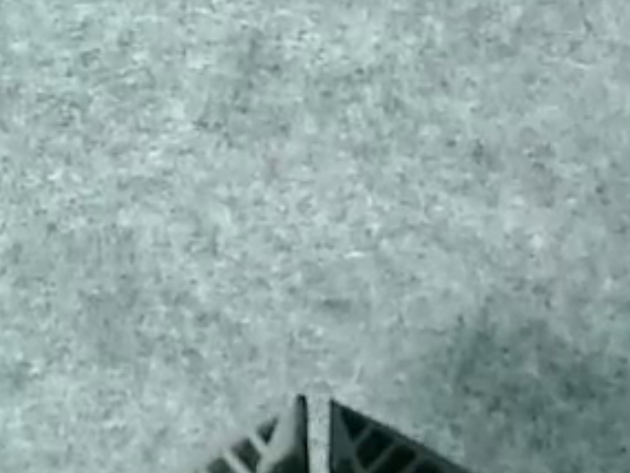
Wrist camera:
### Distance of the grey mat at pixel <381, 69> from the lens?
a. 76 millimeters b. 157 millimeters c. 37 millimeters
b

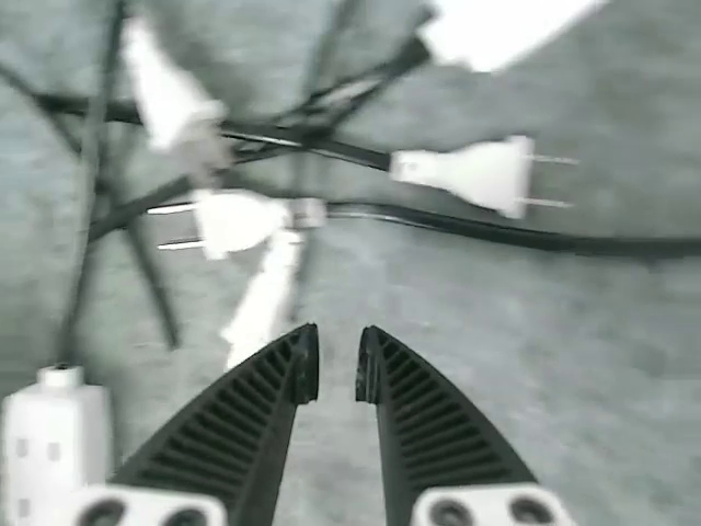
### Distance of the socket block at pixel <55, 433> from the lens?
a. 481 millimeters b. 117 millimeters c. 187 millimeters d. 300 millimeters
c

